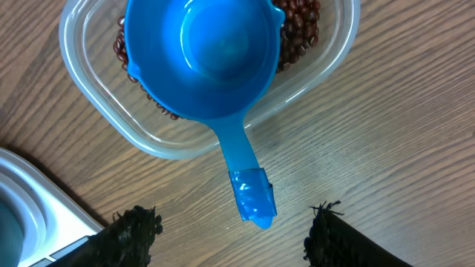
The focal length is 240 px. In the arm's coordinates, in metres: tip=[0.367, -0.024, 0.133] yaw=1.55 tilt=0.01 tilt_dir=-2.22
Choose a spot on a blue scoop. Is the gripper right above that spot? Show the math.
Blue scoop: pixel (203, 43)
Spot straight below the gripper: (236, 150)
Error right in the picture ≈ -0.023 m
Error up in the picture ≈ 0.059 m
Picture right, in the arm's axes = (cos(yaw), sin(yaw)) = (cos(1.55), sin(1.55)) = (0.021, 1.000)
Picture up, in the arm's axes = (-sin(yaw), cos(yaw)) = (-1.000, 0.021)
Move = error right · picture right + error up · picture up = -0.023 · (0.021, 1.000) + 0.059 · (-1.000, 0.021) = (-0.059, -0.022) m
Goal = tip + move = (0.367, -0.024) + (-0.059, -0.022) = (0.308, -0.046) m
Length of the move = √((-0.059)² + (-0.022)²) = 0.063 m
Lined up (within 0.02 m)? 0.063 ≥ 0.02, so no
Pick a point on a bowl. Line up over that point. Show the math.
Bowl: pixel (175, 147)
Spot straight below the gripper: (236, 150)
Error right in the picture ≈ -0.042 m
Error up in the picture ≈ -0.005 m
Picture right, in the arm's axes = (cos(yaw), sin(yaw)) = (cos(1.55), sin(1.55)) = (0.021, 1.000)
Picture up, in the arm's axes = (-sin(yaw), cos(yaw)) = (-1.000, 0.021)
Move = error right · picture right + error up · picture up = -0.042 · (0.021, 1.000) + (-0.005) · (-1.000, 0.021) = (0.004, -0.042) m
Goal = tip + move = (0.367, -0.024) + (0.004, -0.042) = (0.371, -0.066) m
Length of the move = √(0.004² + (-0.042)²) = 0.042 m
Lined up before the move (within 0.02 m)? 0.042 ≥ 0.02, so no
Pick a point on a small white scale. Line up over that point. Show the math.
Small white scale: pixel (56, 223)
Spot straight below the gripper: (236, 150)
Error right in the picture ≈ -0.195 m
Error up in the picture ≈ -0.128 m
Picture right, in the arm's axes = (cos(yaw), sin(yaw)) = (cos(1.55), sin(1.55)) = (0.021, 1.000)
Picture up, in the arm's axes = (-sin(yaw), cos(yaw)) = (-1.000, 0.021)
Move = error right · picture right + error up · picture up = -0.195 · (0.021, 1.000) + (-0.128) · (-1.000, 0.021) = (0.124, -0.198) m
Goal = tip + move = (0.367, -0.024) + (0.124, -0.198) = (0.491, -0.222) m
Length of the move = √(0.124² + (-0.198)²) = 0.234 m
Lined up before the move (within 0.02 m)? 0.234 ≥ 0.02, so no
